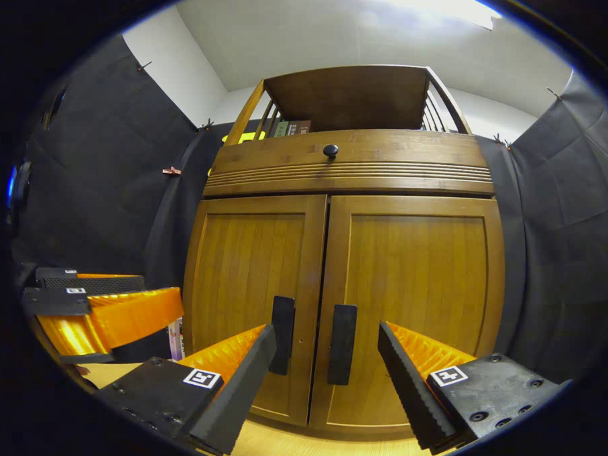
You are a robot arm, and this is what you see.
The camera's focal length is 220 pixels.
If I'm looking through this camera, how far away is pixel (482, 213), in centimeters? 24.6
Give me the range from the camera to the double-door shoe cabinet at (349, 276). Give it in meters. 0.295
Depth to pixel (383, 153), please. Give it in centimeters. 33.8
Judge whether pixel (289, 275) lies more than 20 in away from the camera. No.
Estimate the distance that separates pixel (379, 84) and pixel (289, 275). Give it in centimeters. 74.1
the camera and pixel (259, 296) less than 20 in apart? Yes.
